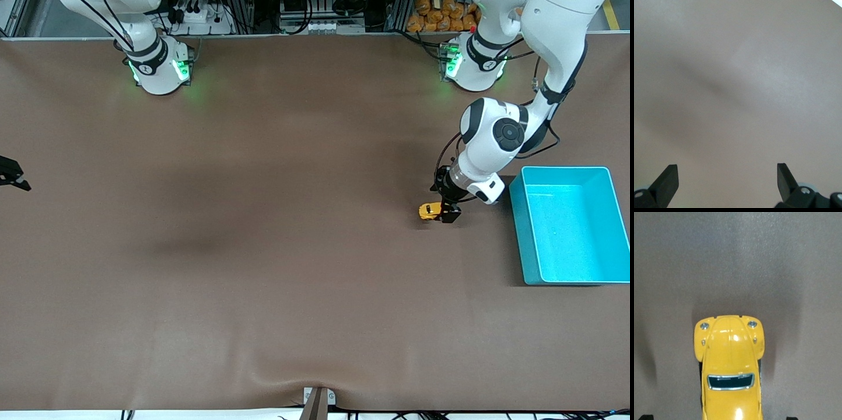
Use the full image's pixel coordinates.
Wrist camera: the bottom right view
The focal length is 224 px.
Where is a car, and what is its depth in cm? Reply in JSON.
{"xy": [731, 387], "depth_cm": 14.0}
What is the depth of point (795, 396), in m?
0.189
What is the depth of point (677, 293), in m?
0.159
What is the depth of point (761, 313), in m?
0.166
